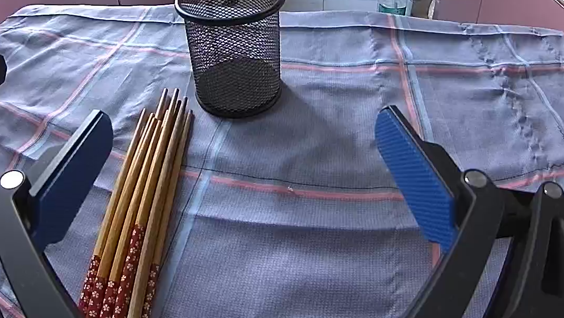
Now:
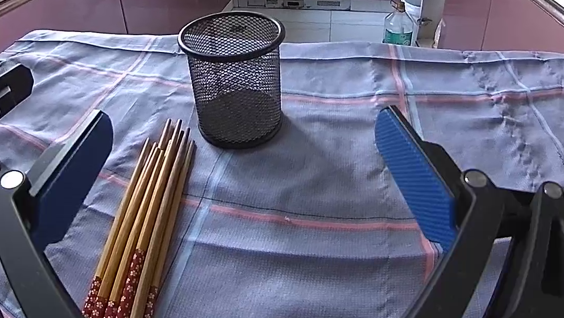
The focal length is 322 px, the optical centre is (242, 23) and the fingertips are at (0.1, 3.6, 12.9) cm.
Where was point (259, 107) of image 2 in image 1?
[258, 75]
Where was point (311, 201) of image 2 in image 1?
[315, 170]
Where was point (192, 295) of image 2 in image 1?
[195, 271]
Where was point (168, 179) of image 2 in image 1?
[166, 150]
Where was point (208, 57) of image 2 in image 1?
[206, 22]
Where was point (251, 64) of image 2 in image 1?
[248, 31]
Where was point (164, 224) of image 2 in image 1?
[164, 198]
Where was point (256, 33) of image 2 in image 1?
out of view
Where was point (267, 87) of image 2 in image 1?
[266, 56]
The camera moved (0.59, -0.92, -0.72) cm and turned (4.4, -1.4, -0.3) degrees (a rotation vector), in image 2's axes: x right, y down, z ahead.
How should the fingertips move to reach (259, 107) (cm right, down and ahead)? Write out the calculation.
Match in image 1: (258, 75)
Lens distortion: small
With the camera's turn undone = (258, 75) rotated by (-4.4, 1.4, 0.3) degrees = (266, 101)
Shift in x = 266 − 259 = 7 px, too small to triangulate
Depth ≈ 26.6 cm
Right of the camera ≈ 1.5 cm
Down from the camera ≈ 7.1 cm
Offset = (right, down, depth) − fingertips = (1.5, 7.1, 26.6) − (0.1, 3.6, 12.9) = (1.4, 3.5, 13.7) cm
Would closing now pinch that exact spot? no
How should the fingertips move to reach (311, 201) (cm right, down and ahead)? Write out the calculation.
Match in image 1: (315, 170)
Lens distortion: too large to triangulate
Depth ≈ 21.3 cm
Right of the camera ≈ 5.3 cm
Down from the camera ≈ 13.4 cm
Offset = (right, down, depth) − fingertips = (5.3, 13.4, 21.3) − (0.1, 3.6, 12.9) = (5.2, 9.8, 8.4) cm
Would closing now pinch that exact spot? no
